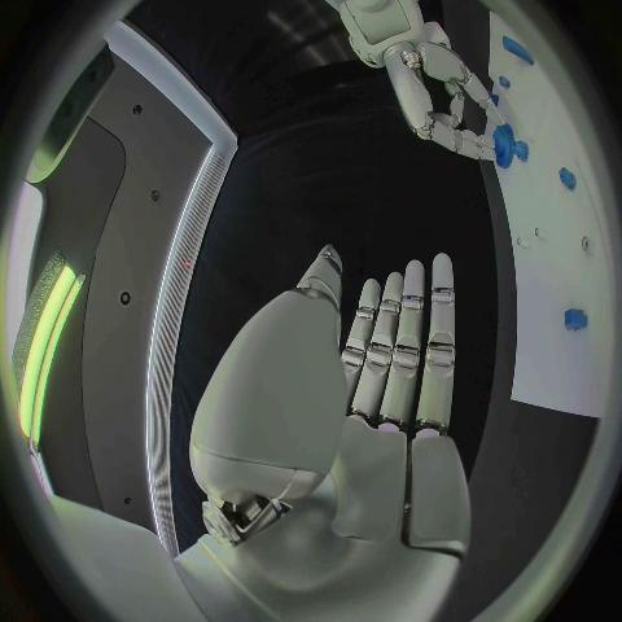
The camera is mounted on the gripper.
Looking through the camera, the spot at pixel [245, 162] is about 48 inches away.
Of the spot at pixel [337, 114] and the spot at pixel [232, 126], the camera is closer to the spot at pixel [337, 114].
When the spot at pixel [446, 233] and the spot at pixel [167, 379] are compared by camera distance, the farther is the spot at pixel [167, 379].
The estimated depth of the spot at pixel [187, 237] from the camera is 43 inches.
distance from the spot at pixel [245, 162] to the spot at pixel [167, 379] is roughly 58 inches
Looking through the camera, the spot at pixel [458, 299] is about 19 inches away.
